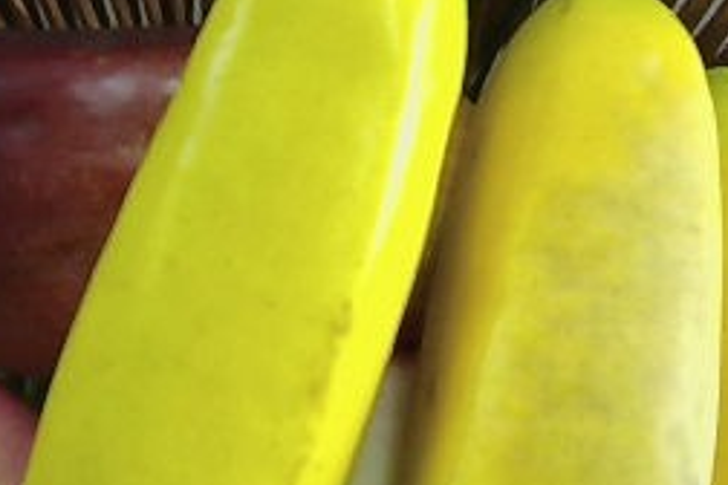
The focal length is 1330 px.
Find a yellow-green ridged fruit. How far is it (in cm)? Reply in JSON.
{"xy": [229, 344], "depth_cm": 16.0}
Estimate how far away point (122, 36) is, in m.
0.21
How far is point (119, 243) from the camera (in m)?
0.17
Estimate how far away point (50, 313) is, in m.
0.21
